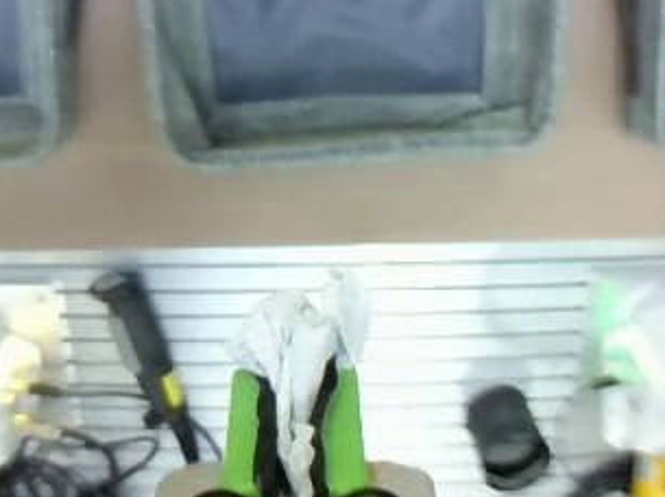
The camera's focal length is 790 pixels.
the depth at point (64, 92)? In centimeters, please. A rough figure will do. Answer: 54
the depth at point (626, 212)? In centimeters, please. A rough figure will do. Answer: 67
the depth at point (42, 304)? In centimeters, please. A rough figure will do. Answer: 81
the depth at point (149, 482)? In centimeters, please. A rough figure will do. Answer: 92
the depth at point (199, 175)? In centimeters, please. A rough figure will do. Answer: 63
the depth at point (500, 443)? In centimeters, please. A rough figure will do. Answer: 86
